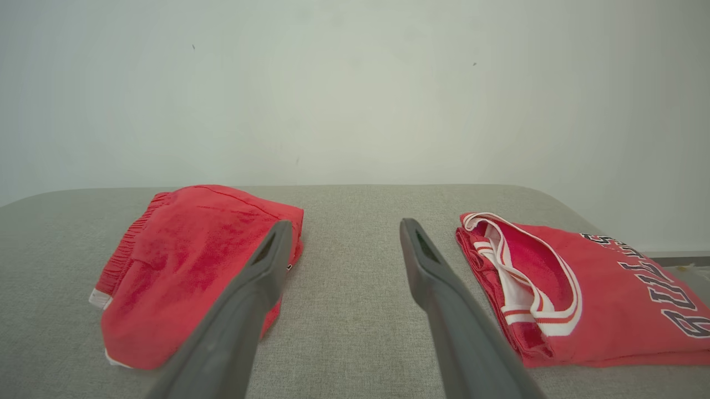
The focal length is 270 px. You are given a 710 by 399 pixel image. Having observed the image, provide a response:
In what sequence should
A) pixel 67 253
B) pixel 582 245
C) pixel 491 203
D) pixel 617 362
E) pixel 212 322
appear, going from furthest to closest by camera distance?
1. pixel 491 203
2. pixel 67 253
3. pixel 582 245
4. pixel 617 362
5. pixel 212 322

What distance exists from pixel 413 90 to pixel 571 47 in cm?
31.3

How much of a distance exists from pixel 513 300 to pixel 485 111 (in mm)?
477

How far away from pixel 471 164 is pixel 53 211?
2.574 feet

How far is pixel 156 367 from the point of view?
0.187 meters

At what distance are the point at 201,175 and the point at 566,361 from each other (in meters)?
0.731

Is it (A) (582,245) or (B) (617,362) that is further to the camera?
(A) (582,245)

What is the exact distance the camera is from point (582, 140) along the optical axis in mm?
593

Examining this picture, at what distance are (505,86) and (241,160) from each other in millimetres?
592

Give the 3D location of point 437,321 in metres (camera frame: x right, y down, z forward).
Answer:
(0.023, 0.028, 0.075)

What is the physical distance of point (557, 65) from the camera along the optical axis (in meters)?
0.527

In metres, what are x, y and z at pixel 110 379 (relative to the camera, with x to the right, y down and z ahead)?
(-0.182, 0.119, 0.193)

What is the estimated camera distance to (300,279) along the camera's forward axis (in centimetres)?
27.0

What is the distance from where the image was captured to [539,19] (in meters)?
0.493

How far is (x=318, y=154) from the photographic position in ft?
2.048

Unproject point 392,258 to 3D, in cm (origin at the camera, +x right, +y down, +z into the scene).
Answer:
(4.1, 4.2, 29.6)

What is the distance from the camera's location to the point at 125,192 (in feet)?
1.544

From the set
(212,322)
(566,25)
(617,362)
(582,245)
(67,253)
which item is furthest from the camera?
(566,25)

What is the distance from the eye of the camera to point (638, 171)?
0.622m

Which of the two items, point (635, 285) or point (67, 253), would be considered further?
point (67, 253)

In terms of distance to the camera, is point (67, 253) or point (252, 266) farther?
point (67, 253)

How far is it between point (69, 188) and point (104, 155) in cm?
16.0

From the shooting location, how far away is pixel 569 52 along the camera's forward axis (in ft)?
1.693
